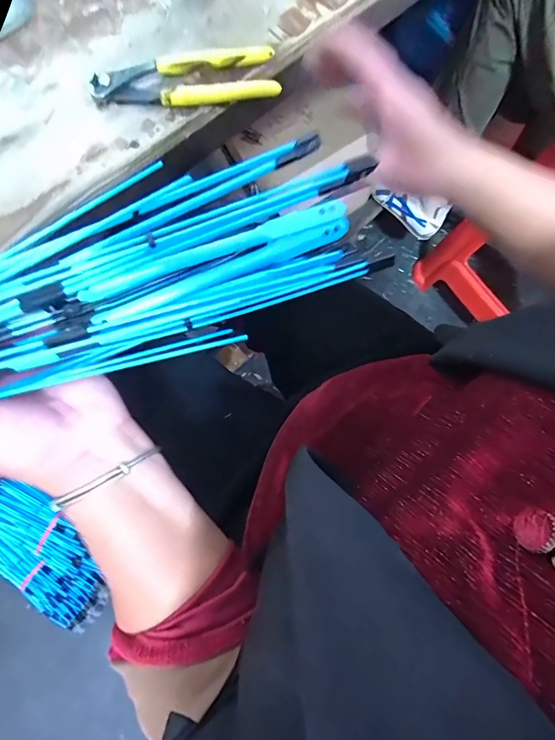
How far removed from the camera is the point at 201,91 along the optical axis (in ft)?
1.10

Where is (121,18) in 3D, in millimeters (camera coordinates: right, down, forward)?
(-155, -349, 372)

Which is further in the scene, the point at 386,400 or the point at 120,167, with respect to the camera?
the point at 120,167

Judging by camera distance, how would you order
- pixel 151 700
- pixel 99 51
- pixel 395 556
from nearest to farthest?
pixel 395 556
pixel 151 700
pixel 99 51

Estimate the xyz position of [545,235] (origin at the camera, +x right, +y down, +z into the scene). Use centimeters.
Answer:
(19.5, -9.8, 27.3)

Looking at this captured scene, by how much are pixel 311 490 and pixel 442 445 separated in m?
0.07

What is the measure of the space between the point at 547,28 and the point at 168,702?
3.192ft

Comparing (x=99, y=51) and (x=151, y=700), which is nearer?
(x=151, y=700)

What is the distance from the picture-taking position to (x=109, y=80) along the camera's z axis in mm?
334

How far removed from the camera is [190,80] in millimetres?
356

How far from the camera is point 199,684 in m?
0.21

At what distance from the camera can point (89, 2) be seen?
1.231 feet

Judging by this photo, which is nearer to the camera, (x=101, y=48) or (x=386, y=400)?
(x=386, y=400)

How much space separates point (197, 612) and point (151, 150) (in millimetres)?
363

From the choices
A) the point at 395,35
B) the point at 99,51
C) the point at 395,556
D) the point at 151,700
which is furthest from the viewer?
the point at 395,35

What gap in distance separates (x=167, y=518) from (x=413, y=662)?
0.15m

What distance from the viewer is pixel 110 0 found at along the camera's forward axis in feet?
1.24

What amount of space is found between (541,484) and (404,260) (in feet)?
3.85

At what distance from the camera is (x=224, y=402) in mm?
420

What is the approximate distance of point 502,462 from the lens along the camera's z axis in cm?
15.5

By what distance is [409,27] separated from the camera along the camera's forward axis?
1.09 metres

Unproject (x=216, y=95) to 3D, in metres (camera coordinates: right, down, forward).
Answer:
(-0.055, -0.246, 0.337)

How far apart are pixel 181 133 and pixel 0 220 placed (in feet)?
0.56
